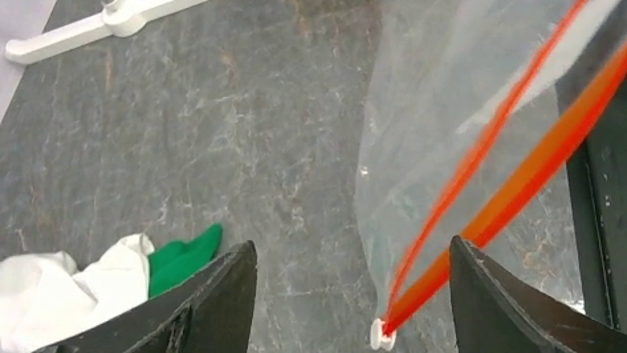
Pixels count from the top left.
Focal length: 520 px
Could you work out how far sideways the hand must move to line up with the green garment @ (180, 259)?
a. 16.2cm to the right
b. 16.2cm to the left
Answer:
b. 16.2cm to the left
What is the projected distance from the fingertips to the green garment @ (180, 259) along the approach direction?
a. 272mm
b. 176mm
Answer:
b. 176mm
